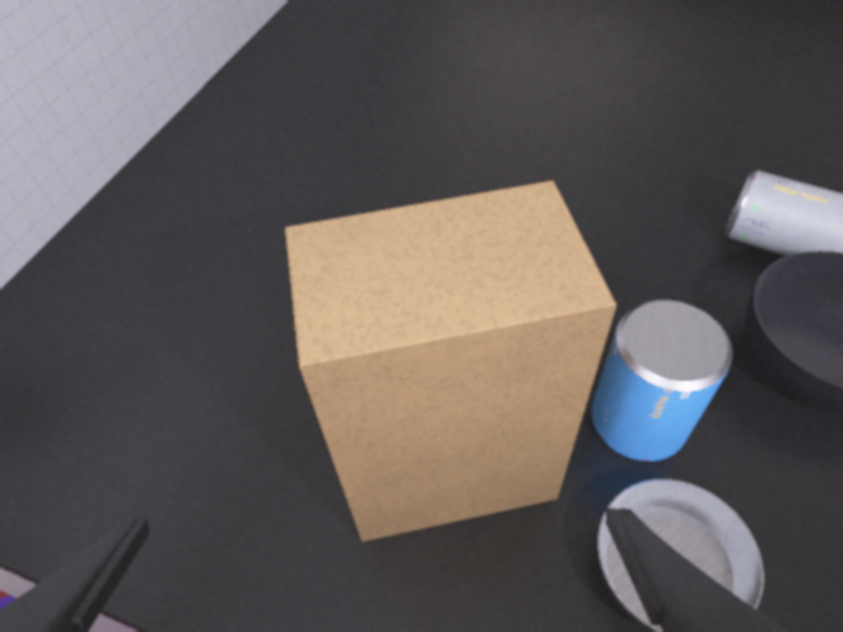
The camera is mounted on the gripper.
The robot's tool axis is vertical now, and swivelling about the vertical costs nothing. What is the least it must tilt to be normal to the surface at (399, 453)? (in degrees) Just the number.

90

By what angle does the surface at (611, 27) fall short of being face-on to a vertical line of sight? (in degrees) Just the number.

0

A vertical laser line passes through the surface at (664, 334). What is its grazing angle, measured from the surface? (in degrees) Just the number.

90

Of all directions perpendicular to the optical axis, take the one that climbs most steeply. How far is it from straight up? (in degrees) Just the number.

52

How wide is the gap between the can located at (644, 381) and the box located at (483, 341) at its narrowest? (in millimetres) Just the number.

47

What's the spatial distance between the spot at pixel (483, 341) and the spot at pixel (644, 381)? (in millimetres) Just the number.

167

